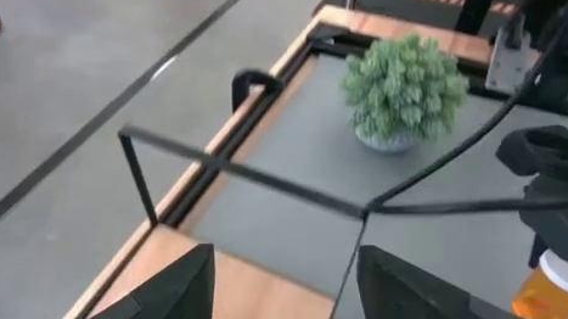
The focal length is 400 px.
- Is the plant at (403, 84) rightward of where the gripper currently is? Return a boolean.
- true
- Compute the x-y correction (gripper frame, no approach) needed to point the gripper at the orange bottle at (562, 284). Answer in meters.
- Move the gripper 0.227 m right and 0.112 m down.
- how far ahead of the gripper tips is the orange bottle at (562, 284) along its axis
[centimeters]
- Around 16.0 cm to go.
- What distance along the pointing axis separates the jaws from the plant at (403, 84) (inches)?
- 13.9 in from the fingertips.
